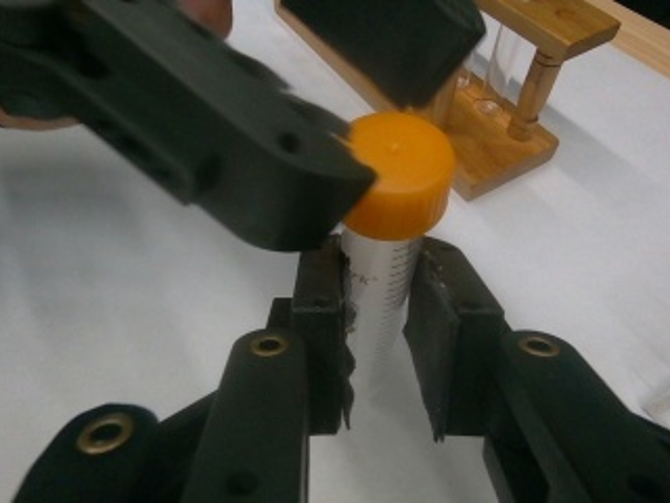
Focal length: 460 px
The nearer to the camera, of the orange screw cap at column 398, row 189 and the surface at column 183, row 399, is the orange screw cap at column 398, row 189.
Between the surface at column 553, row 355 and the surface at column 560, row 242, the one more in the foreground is the surface at column 553, row 355.
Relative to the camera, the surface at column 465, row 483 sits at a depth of 17.6 centimetres.
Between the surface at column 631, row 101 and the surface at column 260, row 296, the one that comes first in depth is the surface at column 260, row 296.
